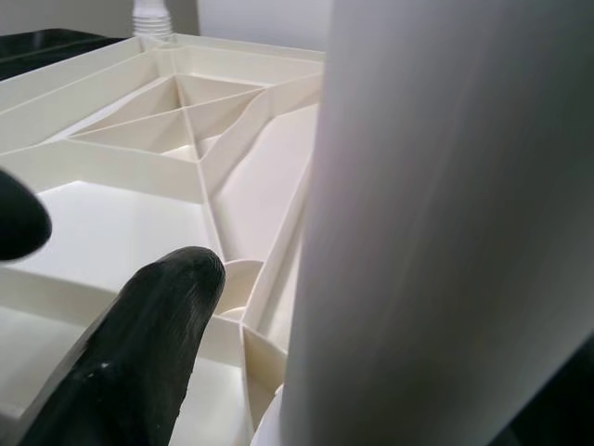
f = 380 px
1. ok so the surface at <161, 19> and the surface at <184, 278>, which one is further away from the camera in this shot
the surface at <161, 19>
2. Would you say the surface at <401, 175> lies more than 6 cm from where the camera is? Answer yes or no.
no
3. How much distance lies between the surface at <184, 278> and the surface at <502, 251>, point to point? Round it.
around 6 cm
